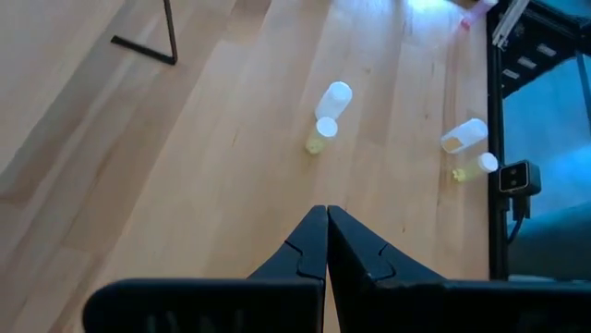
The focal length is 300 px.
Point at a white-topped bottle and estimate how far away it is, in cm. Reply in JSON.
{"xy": [335, 100], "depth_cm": 38.0}
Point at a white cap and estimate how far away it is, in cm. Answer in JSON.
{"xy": [487, 160], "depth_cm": 41.4}
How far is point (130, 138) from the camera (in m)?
0.35
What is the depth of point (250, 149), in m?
0.39
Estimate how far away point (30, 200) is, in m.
0.30
